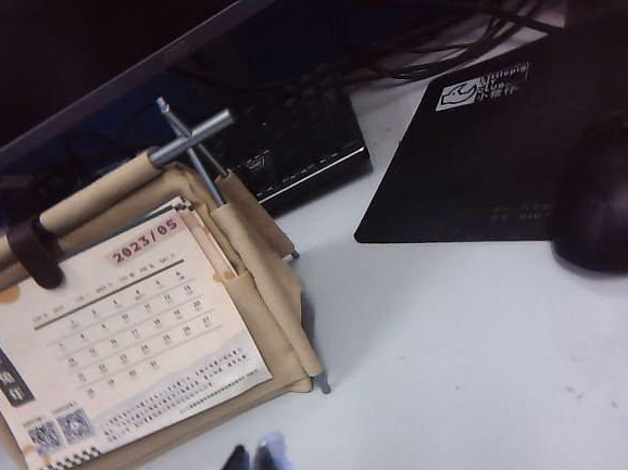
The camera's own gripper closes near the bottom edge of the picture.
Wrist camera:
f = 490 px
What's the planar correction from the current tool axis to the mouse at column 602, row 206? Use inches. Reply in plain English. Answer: In the gripper's frame, pointing the fingers straight at the mouse at column 602, row 206 calls for a shift of 6.1 inches right and 0.9 inches down.
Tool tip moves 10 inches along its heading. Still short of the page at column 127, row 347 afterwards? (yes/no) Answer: No.
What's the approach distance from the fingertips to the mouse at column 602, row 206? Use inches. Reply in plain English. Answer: In the pointing direction, the distance still to close between the jaws and the mouse at column 602, row 206 is 6.3 inches.
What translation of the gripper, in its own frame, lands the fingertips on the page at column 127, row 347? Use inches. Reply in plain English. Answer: The TCP reaches the page at column 127, row 347 after a tool-frame translation of 3.5 inches left, 4.1 inches down and 5.7 inches forward.
